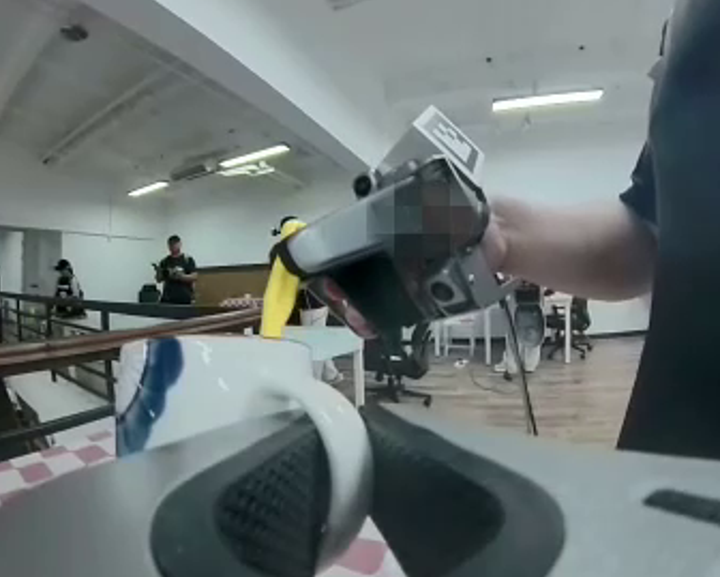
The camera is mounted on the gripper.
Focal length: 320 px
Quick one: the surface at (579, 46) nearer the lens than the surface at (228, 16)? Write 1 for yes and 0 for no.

0

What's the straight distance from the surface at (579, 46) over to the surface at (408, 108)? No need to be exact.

177 cm

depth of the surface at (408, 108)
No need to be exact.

307 cm

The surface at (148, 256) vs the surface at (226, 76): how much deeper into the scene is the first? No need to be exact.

374 cm

